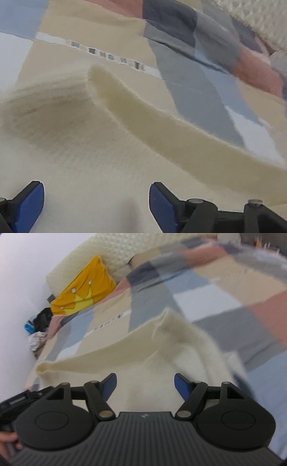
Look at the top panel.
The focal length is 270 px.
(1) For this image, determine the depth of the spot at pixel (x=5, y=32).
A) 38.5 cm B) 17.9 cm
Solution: A) 38.5 cm
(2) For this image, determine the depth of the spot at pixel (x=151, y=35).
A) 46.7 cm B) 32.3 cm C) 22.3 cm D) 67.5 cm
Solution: D) 67.5 cm
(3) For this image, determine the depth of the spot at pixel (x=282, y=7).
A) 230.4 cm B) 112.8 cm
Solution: B) 112.8 cm
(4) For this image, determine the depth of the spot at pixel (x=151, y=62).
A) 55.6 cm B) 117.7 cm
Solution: A) 55.6 cm
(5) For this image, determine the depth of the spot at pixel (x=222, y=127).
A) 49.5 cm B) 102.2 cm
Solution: A) 49.5 cm
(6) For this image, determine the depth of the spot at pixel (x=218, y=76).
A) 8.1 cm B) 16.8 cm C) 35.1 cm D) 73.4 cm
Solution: D) 73.4 cm
